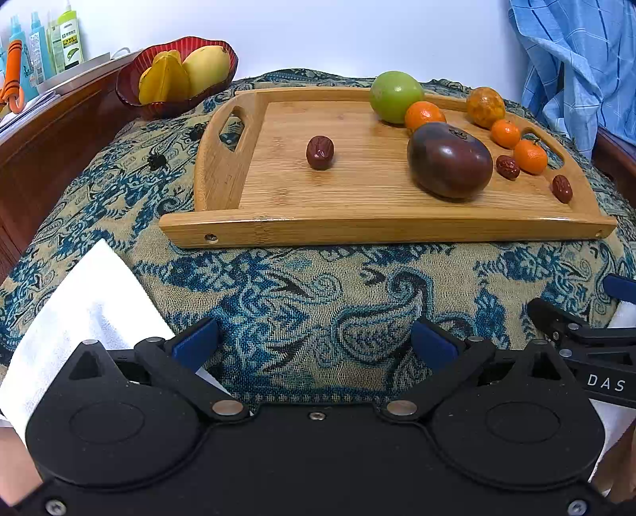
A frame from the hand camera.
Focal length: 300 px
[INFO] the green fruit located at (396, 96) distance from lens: 26 centimeters
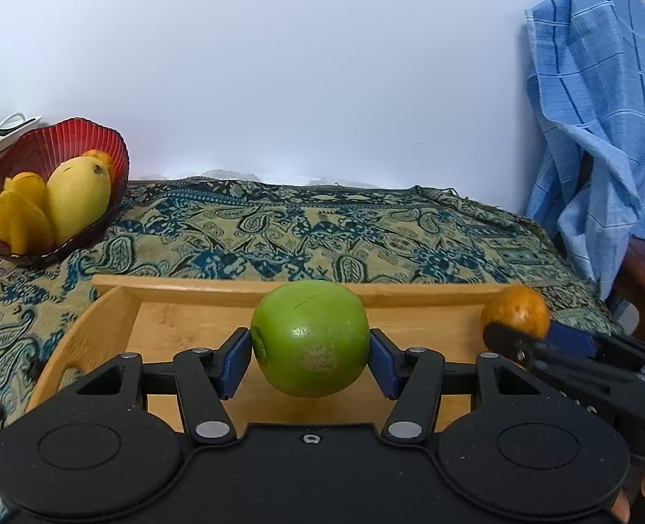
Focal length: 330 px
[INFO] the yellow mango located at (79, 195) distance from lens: 26 centimeters
